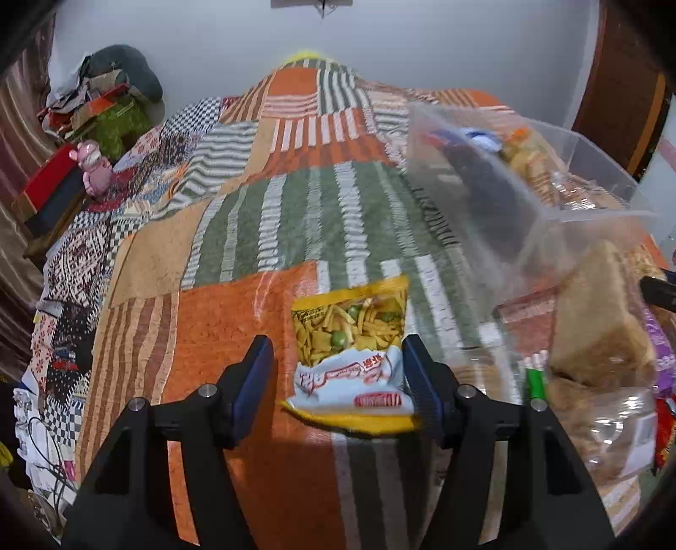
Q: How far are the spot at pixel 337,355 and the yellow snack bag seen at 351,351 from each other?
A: 0.3 inches
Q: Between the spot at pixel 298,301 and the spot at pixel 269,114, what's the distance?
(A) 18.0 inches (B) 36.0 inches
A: (A)
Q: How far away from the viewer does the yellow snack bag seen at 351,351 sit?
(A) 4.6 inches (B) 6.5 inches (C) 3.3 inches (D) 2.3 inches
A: (A)
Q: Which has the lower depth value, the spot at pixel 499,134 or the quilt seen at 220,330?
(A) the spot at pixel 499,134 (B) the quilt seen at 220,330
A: (B)
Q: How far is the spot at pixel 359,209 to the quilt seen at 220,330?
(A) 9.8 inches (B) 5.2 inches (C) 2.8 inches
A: (B)
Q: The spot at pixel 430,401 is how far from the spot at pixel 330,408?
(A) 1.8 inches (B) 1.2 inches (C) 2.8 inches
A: (A)
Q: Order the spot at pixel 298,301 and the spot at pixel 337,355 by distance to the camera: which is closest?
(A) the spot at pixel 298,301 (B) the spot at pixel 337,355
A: (B)
